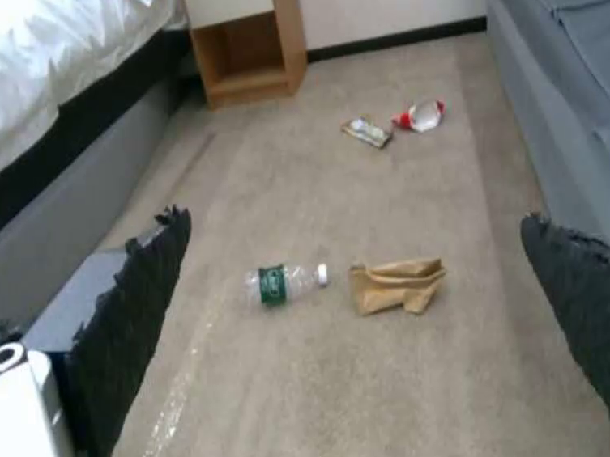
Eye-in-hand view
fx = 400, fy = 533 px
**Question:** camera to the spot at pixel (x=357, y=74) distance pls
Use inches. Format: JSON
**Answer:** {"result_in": 66.8}

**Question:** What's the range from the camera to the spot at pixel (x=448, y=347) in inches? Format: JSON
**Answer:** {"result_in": 27.6}

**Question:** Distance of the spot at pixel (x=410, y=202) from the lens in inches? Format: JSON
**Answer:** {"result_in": 39.9}

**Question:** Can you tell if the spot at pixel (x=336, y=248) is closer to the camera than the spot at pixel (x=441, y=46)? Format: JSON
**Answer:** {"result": true}

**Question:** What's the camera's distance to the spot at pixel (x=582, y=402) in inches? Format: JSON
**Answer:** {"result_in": 22.9}

